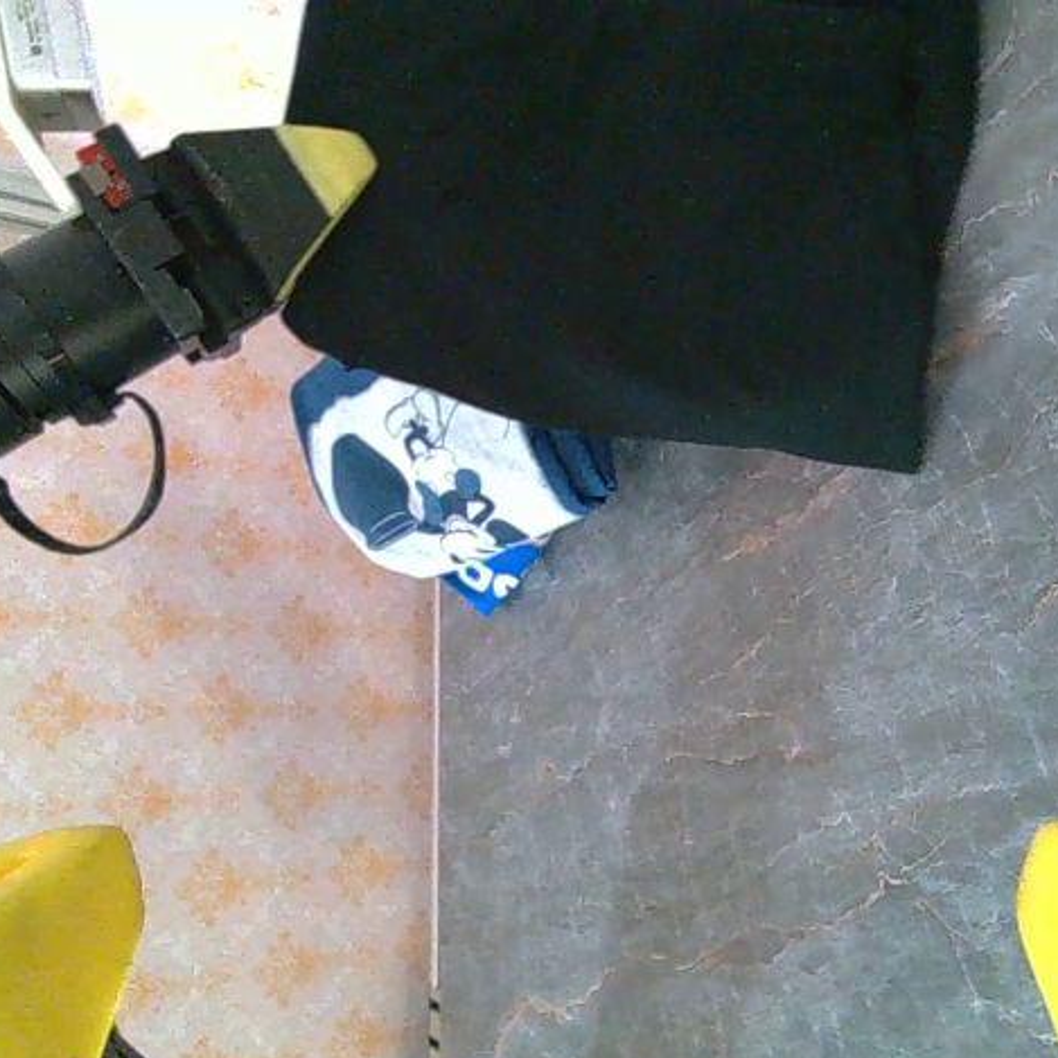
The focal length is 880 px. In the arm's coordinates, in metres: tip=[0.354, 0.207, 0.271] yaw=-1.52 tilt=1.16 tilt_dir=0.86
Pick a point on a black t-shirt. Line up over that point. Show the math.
Black t-shirt: pixel (637, 201)
Where the gripper would land: right of the image
Error right in the image ~ -0.167 m
Error up in the image ~ 0.220 m
Image right, in the arm's axes = (cos(yaw), sin(yaw)) = (cos(-1.52), sin(-1.52)) = (0.051, -0.999)
Image up, in the arm's axes = (-sin(yaw), cos(yaw)) = (0.999, 0.051)
Move = error right * image right + error up * image up = -0.167 * (0.051, -0.999) + 0.220 * (0.999, 0.051) = (0.211, 0.178) m
Goal = tip + move = (0.354, 0.207) + (0.211, 0.178) = (0.565, 0.385) m
Length of the move = sqrt(0.211**2 + 0.178**2) = 0.276 m
Lined up to begin with (within 0.02 m)? 0.276 >= 0.02, so no
